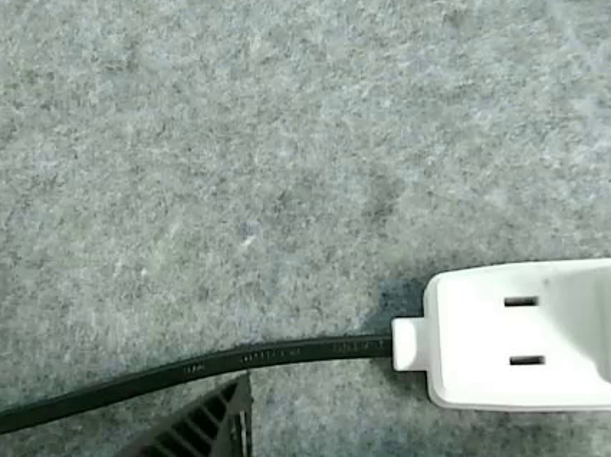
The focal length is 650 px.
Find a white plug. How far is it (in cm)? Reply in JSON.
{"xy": [597, 334], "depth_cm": 12.6}
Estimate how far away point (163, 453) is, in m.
0.104
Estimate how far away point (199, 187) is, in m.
0.165
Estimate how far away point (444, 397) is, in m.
0.132
